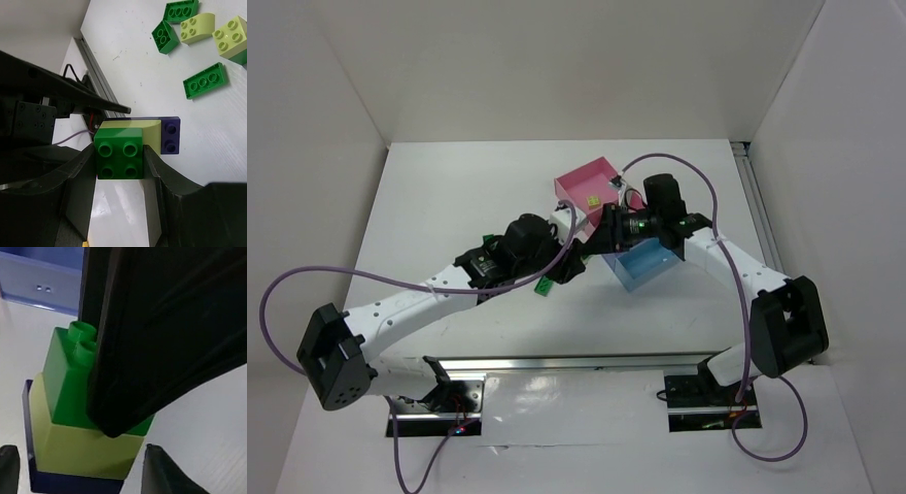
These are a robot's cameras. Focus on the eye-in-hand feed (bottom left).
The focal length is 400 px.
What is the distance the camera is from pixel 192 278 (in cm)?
9.9

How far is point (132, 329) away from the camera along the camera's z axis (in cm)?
10.3

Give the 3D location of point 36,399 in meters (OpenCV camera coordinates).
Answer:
(-0.031, 0.010, 0.141)

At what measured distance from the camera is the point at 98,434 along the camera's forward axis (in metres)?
0.123

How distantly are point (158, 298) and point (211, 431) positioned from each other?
25.9 centimetres

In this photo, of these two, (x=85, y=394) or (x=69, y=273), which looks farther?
(x=69, y=273)

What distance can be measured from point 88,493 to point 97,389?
45 mm

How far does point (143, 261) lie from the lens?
3.76 inches

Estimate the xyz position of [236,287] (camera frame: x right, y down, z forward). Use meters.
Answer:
(0.027, -0.020, 0.103)

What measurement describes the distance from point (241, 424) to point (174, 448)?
6.3cm

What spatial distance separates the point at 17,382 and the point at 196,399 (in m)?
0.151

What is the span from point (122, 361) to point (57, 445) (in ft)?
0.118

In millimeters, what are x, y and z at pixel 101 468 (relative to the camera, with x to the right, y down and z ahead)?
(-7, 32, 129)

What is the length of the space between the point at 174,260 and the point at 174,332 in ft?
0.059

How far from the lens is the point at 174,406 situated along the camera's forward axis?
34.0 centimetres

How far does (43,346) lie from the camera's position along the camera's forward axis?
33.0 centimetres

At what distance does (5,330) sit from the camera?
32.6 cm

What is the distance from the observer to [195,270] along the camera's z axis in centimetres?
9.9

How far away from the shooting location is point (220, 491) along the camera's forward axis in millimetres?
331
